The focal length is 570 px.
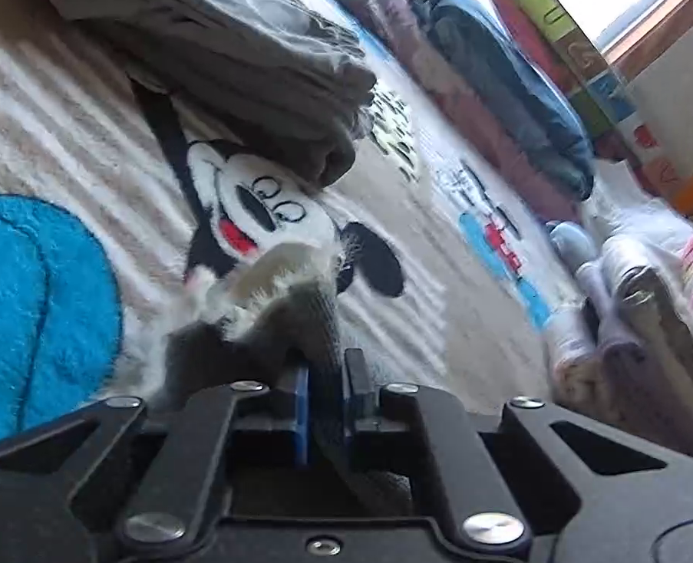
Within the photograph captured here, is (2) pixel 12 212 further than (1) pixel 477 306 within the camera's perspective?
No

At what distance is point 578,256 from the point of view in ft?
3.38

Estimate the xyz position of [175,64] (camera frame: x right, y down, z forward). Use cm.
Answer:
(-9.6, -12.1, 29.4)

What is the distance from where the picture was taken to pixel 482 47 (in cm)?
107.2

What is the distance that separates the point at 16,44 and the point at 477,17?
40.80 inches

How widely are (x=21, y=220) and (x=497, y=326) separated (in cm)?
39.6

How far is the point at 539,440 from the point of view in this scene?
0.08 meters

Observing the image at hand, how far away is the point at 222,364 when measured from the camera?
141 mm

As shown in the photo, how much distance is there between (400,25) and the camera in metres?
1.02

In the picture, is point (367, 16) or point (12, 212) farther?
point (367, 16)

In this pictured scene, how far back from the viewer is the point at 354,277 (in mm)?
325

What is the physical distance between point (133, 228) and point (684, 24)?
1.80m

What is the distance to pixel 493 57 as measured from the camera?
1.08 metres

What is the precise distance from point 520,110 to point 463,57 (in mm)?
170

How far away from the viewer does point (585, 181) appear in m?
1.21

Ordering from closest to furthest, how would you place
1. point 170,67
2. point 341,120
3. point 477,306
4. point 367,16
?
point 170,67 → point 341,120 → point 477,306 → point 367,16

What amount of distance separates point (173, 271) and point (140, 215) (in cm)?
2.8

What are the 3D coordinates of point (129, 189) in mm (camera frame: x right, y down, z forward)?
(-90, -37, 223)

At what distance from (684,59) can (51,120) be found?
5.975 feet

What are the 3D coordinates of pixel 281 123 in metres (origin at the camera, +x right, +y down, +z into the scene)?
(-0.040, -0.096, 0.338)

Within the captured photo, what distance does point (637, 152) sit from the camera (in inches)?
62.49

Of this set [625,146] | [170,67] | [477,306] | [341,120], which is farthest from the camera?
[625,146]

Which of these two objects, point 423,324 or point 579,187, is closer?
point 423,324
